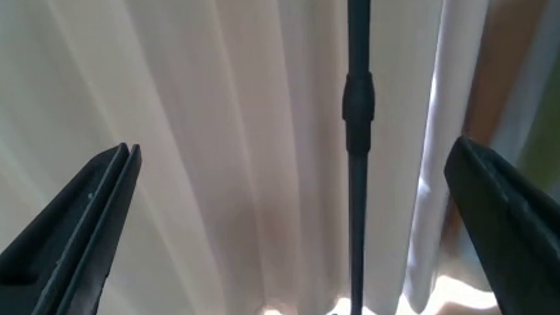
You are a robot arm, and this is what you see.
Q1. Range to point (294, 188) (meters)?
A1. It's 0.763 m away.

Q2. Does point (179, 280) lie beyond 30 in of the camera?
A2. Yes.

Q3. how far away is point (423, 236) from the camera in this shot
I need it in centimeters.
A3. I'd say 89.0 cm.

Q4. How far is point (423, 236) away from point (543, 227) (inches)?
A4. The distance is about 32.9 in.

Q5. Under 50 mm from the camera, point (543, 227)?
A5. No.

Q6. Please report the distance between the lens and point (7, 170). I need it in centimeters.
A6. Roughly 65.7 cm from the viewpoint.

